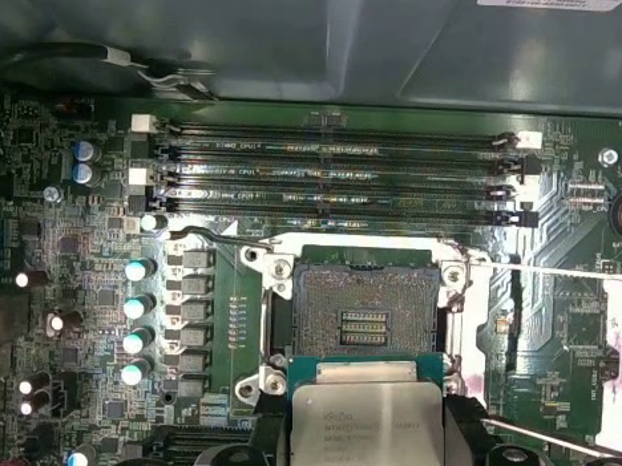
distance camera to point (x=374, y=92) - 20.0 cm.
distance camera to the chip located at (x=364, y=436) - 15.1 cm.
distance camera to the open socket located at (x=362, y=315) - 21.6 cm.
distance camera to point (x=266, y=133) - 21.6 cm.
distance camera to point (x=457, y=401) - 14.8 cm.
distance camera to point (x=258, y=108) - 21.7 cm.
